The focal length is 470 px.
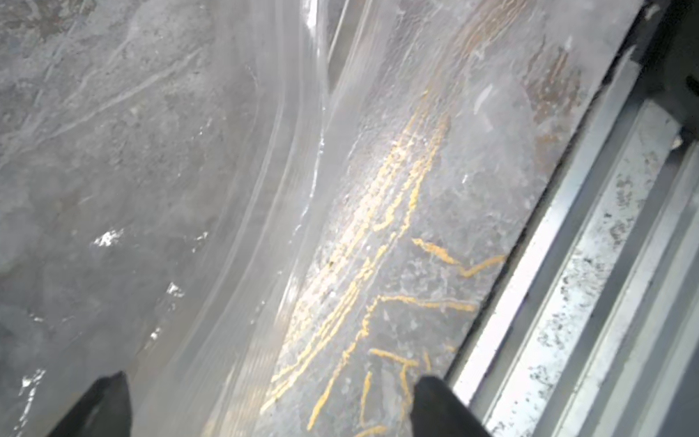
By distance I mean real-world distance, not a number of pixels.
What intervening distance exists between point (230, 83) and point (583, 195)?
15.9cm

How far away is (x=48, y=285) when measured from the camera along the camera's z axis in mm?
149

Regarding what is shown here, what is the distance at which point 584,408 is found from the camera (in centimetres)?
22.4

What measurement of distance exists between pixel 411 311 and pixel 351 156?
2.42 inches

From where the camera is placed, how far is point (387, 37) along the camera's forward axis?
187mm

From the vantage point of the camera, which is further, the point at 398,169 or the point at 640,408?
the point at 640,408

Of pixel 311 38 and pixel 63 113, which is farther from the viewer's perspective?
pixel 311 38

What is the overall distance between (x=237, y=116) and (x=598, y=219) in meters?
0.162

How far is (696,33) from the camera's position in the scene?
0.227m

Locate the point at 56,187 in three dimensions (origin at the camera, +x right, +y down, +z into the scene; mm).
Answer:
(-101, -10, 147)

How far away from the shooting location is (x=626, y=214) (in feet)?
0.754

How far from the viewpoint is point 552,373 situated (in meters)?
0.220

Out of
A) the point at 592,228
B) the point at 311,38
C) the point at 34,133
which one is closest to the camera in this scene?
the point at 34,133

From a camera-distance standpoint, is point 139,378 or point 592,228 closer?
point 139,378

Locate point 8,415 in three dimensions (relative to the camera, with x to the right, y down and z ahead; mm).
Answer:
(-112, 60, 147)

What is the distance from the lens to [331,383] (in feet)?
0.611

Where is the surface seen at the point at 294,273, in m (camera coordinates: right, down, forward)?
(-0.022, 0.018, 0.179)

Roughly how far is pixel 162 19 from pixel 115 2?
0.017m

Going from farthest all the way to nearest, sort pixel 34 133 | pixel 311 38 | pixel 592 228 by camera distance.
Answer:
1. pixel 592 228
2. pixel 311 38
3. pixel 34 133

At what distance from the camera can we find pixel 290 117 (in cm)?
17.5

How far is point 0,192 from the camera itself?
141 millimetres

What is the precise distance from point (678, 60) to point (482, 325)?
14.0 centimetres

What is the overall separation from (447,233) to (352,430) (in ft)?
0.260
